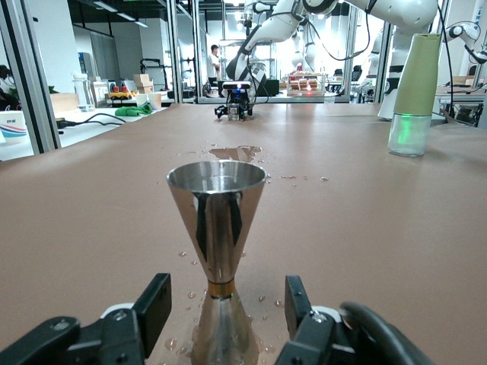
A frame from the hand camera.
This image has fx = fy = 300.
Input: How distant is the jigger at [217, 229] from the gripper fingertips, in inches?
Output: 2.3 in
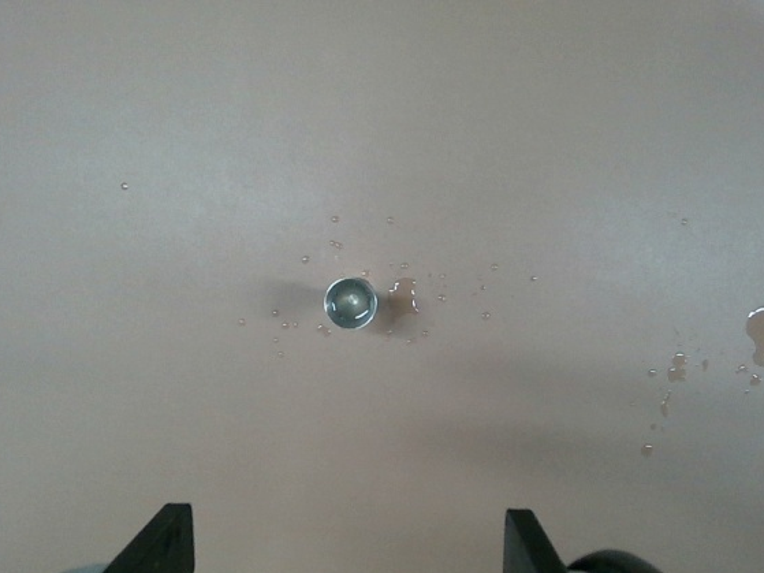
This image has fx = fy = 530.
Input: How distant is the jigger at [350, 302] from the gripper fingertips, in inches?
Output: 13.6 in
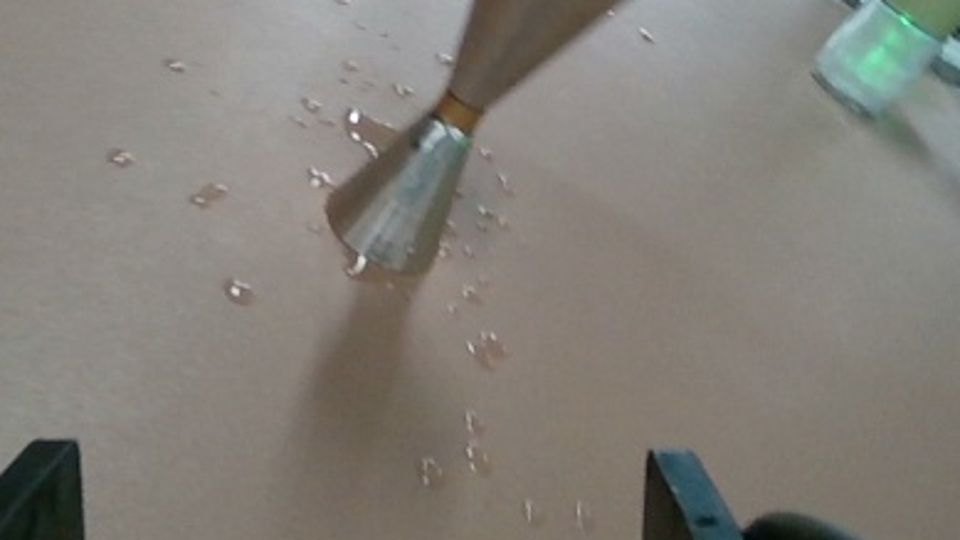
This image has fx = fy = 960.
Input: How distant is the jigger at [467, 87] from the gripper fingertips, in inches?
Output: 5.7 in
